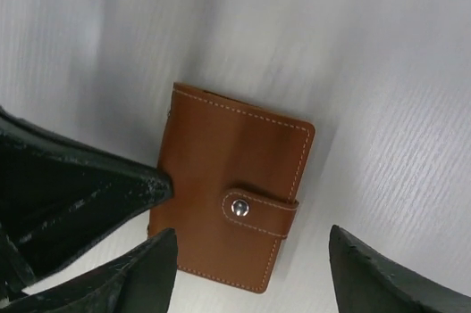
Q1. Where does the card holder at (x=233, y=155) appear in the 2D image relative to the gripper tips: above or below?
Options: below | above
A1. above

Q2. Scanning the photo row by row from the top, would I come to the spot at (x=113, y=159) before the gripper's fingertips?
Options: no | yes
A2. yes

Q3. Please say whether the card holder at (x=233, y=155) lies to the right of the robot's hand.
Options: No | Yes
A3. No

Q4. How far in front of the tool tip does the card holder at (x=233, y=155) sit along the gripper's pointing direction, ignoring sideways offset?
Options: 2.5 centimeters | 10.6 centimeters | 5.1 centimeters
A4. 5.1 centimeters

